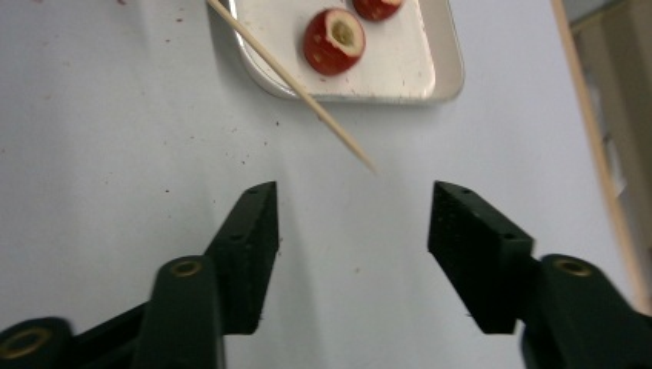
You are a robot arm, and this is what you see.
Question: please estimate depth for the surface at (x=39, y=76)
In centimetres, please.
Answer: Approximately 11.5 cm.

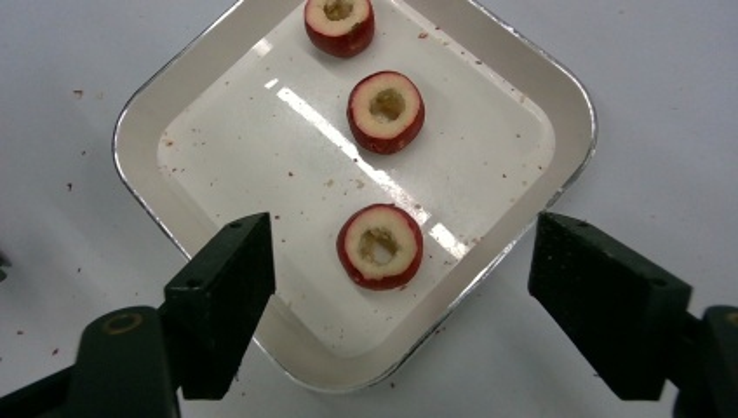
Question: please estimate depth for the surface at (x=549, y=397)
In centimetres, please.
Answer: Approximately 13.5 cm.

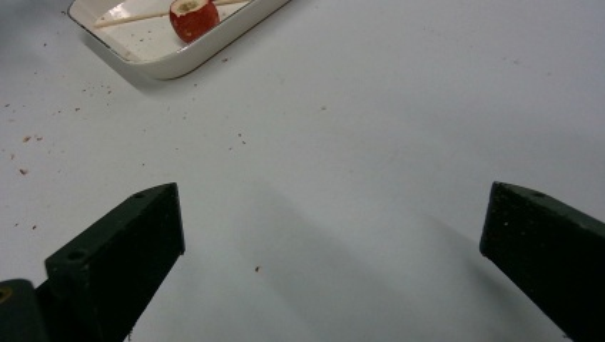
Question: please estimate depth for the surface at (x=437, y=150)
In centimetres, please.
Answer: Approximately 13.1 cm.

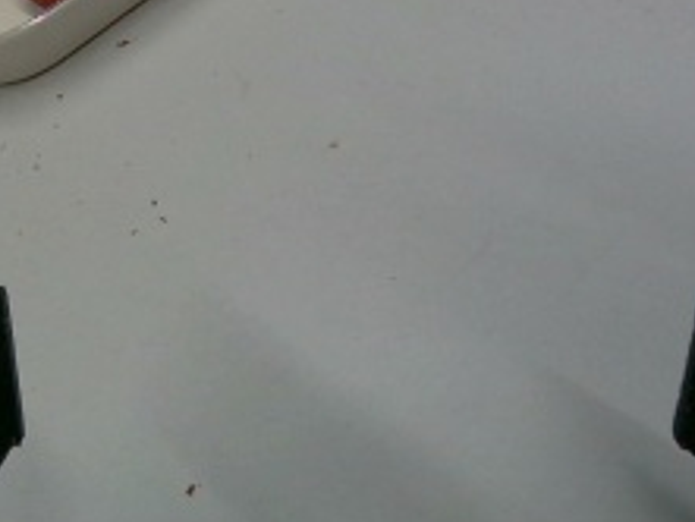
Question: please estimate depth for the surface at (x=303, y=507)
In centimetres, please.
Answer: Approximately 11.4 cm.

